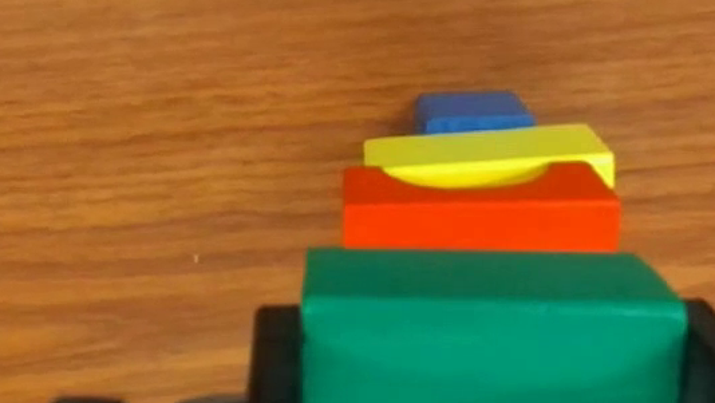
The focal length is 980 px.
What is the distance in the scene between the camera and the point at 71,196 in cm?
30.7

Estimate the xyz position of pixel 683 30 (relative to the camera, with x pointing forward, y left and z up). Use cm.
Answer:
(30.2, -9.8, 5.1)

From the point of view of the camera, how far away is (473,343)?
152mm

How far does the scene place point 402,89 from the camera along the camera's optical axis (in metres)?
0.30

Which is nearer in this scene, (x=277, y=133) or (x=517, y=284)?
(x=517, y=284)

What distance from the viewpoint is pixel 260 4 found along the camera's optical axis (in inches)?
11.52

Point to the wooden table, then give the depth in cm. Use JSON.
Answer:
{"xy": [3, 102], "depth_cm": 29.8}

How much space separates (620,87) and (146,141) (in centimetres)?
14.7

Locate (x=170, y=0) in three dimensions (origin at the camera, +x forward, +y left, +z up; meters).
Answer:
(0.291, 0.055, 0.059)

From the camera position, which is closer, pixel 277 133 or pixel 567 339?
pixel 567 339

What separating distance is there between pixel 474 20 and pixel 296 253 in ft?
0.30

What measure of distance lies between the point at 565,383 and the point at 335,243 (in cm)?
16.6

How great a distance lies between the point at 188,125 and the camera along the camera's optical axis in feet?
0.99

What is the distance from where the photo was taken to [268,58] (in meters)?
0.30

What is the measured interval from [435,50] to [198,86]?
0.07 metres

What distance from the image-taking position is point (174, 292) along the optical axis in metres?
0.32

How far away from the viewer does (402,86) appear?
0.30 m

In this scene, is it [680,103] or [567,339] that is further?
[680,103]

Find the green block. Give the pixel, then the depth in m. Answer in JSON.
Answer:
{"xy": [492, 376], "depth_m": 0.153}
